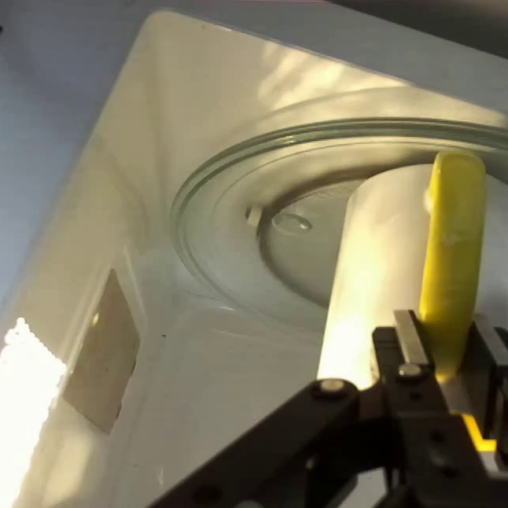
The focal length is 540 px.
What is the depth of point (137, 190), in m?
0.23
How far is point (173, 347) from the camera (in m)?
0.40
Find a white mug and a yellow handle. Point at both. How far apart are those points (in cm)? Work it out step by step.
White mug: pixel (380, 259), depth ~ 19.4 cm
Yellow handle: pixel (456, 228), depth ~ 15.6 cm
Gap in the image plane ~ 2.0 cm
Depth gap = 19.4 - 15.6 = 3.8 cm
Distance = sqrt(gap in the image plane**2 + depth gap**2) = sqrt(2.0**2 + 3.8**2) = 4.3 cm
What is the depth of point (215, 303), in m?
0.39
